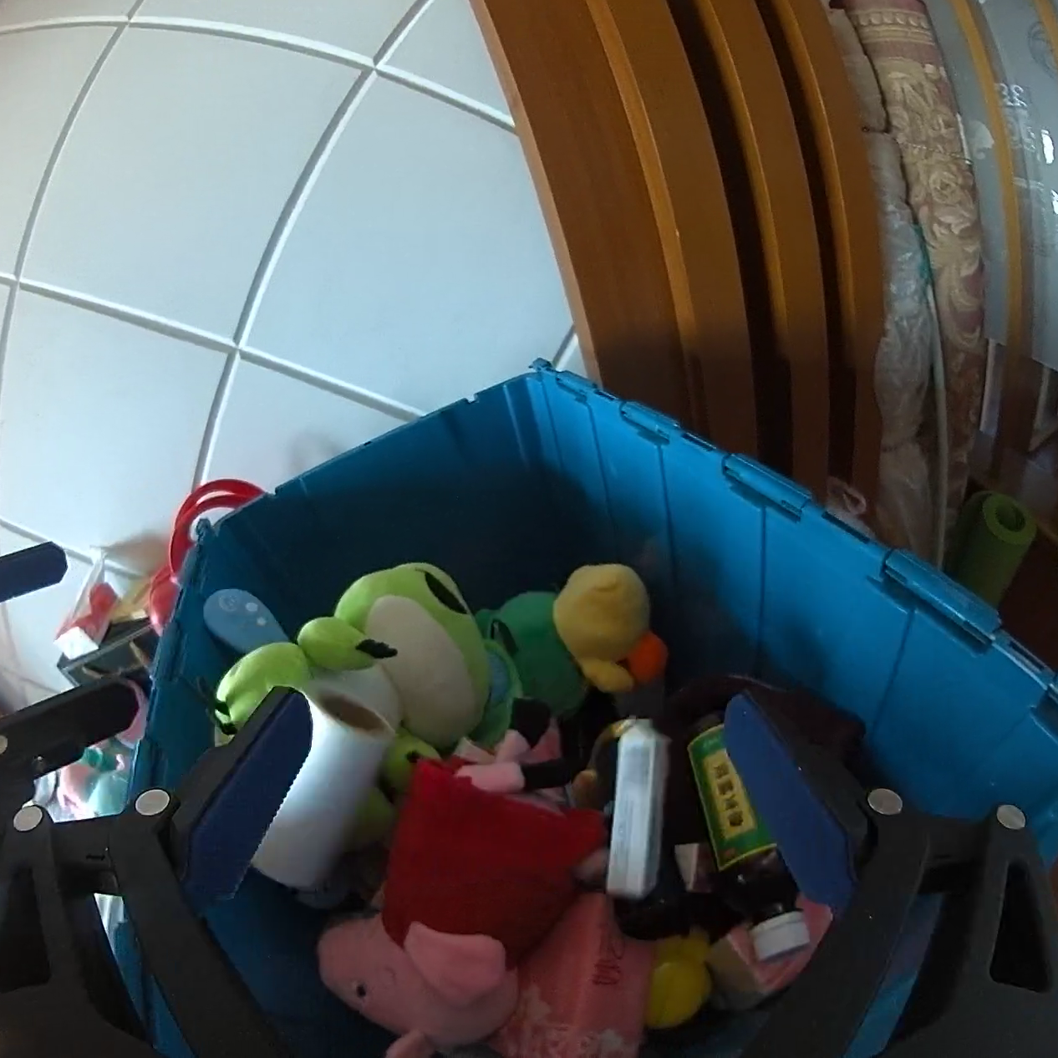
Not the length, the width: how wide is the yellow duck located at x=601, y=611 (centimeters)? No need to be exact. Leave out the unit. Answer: 8
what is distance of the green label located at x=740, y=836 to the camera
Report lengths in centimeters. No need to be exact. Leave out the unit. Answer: 21
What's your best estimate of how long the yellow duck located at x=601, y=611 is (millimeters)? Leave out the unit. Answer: 112
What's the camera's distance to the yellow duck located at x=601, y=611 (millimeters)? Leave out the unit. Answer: 404
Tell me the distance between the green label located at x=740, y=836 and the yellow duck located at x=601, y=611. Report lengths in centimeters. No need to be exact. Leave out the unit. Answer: 22
